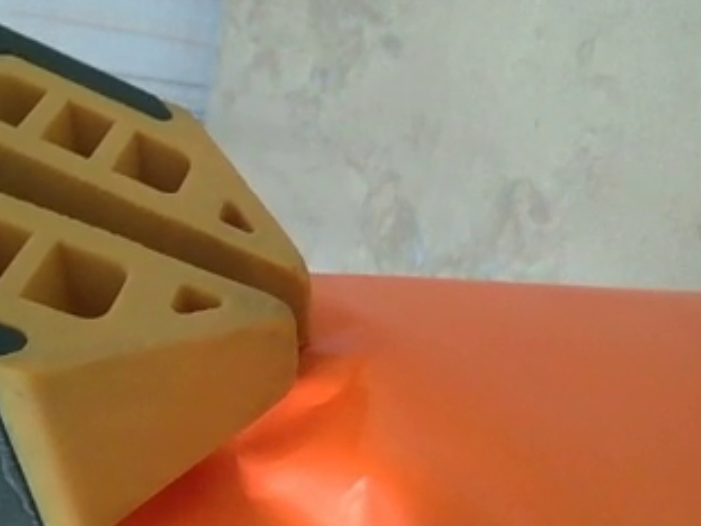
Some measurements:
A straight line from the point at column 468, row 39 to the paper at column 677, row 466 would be 278 millimeters long.
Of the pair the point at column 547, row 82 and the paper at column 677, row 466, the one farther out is the point at column 547, row 82.
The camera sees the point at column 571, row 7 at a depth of 309 millimeters.
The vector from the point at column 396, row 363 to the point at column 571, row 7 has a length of 219 millimeters.
